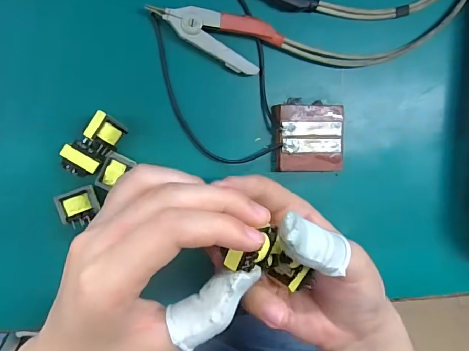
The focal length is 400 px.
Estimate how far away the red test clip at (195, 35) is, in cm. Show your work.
Opposite edges: (146, 5), (257, 74)
True span ≈ 9.2 cm
Apparent span = √((257 − 146)² + (74 − 5)²) = 131 px
Depth = focal length × true span / apparent span = 400 × 9.2 / 131 = 28.1 cm
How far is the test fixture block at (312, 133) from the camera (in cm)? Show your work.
Opposite edges: (274, 137), (343, 137)
True span ≈ 5.1 cm
Apparent span = 343 − 274 = 69 px
Depth = focal length × true span / apparent span = 400 × 5.1 / 69 = 29.6 cm
